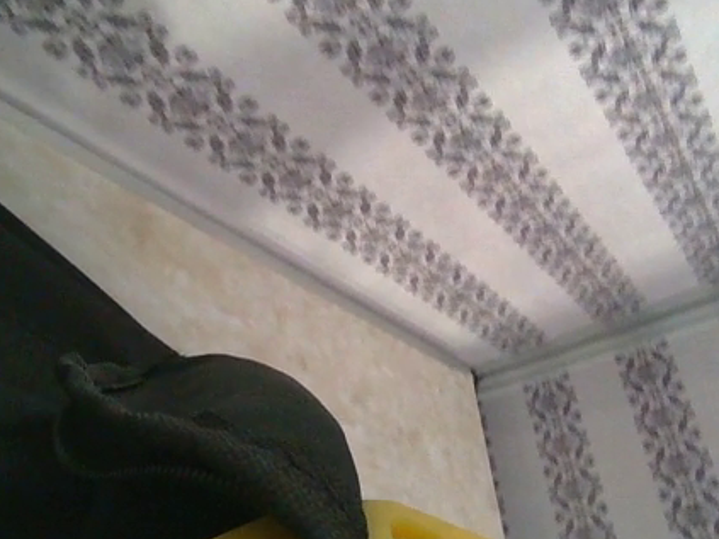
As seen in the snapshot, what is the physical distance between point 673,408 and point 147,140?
0.690 metres

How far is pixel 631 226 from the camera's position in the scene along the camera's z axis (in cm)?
69.7

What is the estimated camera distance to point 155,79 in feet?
1.507

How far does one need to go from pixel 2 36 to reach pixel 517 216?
45.9 centimetres

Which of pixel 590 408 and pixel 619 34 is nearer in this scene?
pixel 619 34

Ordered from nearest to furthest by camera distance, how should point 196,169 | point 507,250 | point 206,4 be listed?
1. point 206,4
2. point 196,169
3. point 507,250

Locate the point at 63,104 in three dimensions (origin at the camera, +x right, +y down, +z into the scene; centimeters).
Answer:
(-20.7, -11.5, 46.5)

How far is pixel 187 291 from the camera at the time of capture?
19.92 inches

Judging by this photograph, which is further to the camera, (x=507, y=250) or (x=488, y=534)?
(x=488, y=534)

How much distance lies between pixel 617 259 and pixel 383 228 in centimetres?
28.7

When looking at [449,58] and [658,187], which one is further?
[658,187]

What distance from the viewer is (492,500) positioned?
2.657 ft

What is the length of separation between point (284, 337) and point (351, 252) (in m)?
0.131

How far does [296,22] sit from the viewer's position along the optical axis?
0.436m

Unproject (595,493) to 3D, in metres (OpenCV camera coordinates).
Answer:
(0.300, 0.285, 0.842)

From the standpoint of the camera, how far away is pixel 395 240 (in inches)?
26.26

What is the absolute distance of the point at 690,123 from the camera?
1.866 ft

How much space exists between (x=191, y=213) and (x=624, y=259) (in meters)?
0.479

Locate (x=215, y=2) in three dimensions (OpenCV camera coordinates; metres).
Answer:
(-0.089, -0.165, 0.415)

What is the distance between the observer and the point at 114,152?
20.03 inches

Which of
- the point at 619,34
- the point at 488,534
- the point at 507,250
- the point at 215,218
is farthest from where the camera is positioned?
the point at 488,534

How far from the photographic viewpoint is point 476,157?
574 mm

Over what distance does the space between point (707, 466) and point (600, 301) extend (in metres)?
0.227
